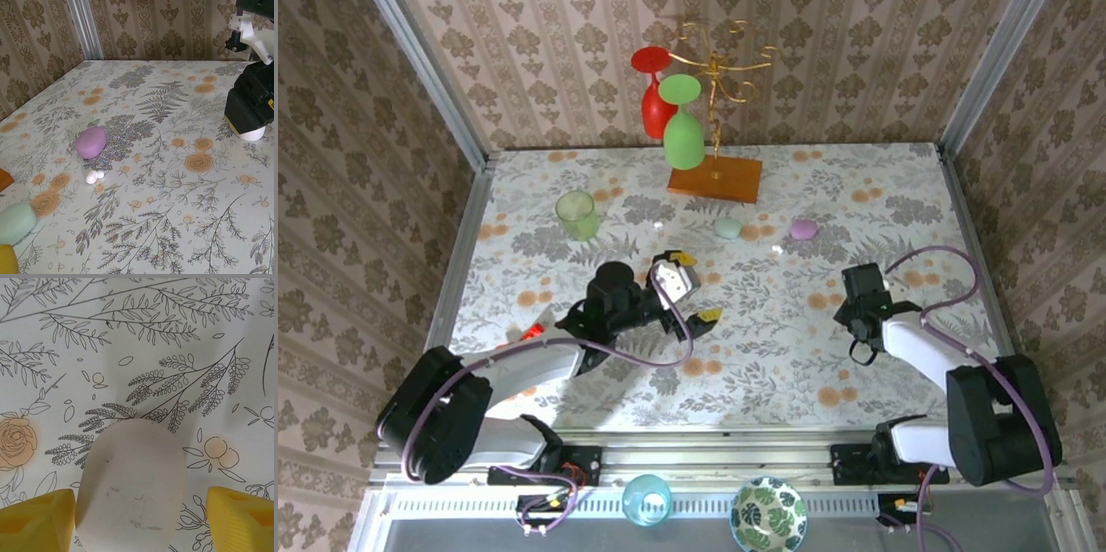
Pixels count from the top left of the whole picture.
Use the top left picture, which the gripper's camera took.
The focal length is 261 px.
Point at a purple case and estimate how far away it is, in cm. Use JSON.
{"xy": [91, 141], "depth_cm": 40.4}
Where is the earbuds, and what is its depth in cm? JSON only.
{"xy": [93, 176], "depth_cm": 36.9}
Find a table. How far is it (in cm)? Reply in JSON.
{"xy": [205, 220], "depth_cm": 29.0}
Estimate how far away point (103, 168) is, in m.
0.389
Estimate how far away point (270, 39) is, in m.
0.309
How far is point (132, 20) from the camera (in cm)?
68.8
